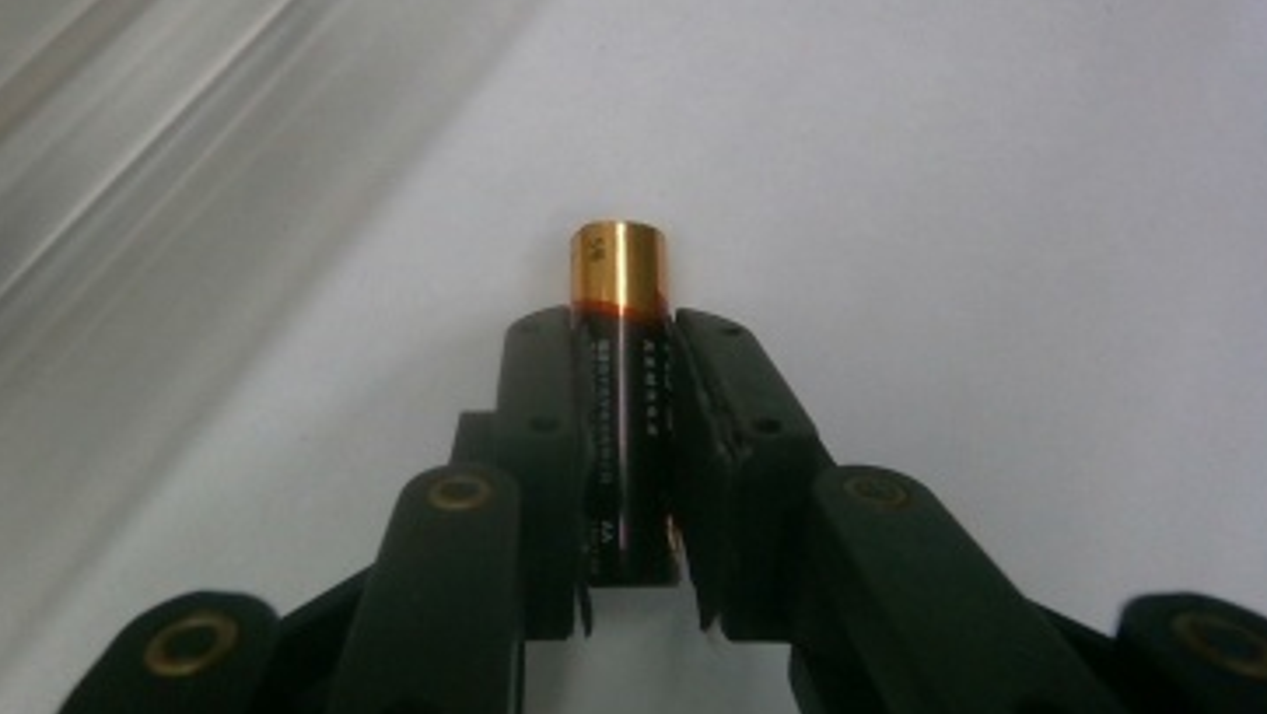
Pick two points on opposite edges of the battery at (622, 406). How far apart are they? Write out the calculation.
Actual size ≈ 4.4 cm
Opposite edges: (619, 221), (625, 585)
Apparent size = √((625 - 619)² + (585 - 221)²) = 364 px
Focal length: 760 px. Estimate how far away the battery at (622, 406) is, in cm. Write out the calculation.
Distance from the camera = focal length · actual size / apparent size = 760 · 4.4 / 364 = 9.2 cm
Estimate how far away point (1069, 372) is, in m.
0.125
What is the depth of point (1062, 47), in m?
0.141
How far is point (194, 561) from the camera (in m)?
0.107
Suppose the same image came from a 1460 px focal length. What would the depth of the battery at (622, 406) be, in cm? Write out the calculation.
Distance from the camera = focal length · actual size / apparent size = 1460 · 4.4 / 364 = 17.6 cm
